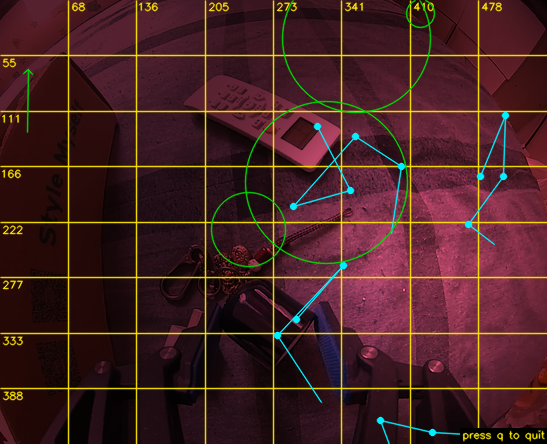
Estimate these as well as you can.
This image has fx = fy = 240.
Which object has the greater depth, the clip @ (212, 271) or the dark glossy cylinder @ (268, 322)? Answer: The clip
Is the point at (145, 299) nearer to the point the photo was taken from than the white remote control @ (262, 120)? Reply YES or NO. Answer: YES
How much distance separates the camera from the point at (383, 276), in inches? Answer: 5.5 inches
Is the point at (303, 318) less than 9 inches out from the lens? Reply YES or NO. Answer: YES
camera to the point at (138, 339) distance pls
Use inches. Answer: 5.4 inches
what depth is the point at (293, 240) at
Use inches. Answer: 6.0 inches
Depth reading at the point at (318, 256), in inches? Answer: 5.8 inches
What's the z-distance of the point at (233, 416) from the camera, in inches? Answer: 4.6 inches
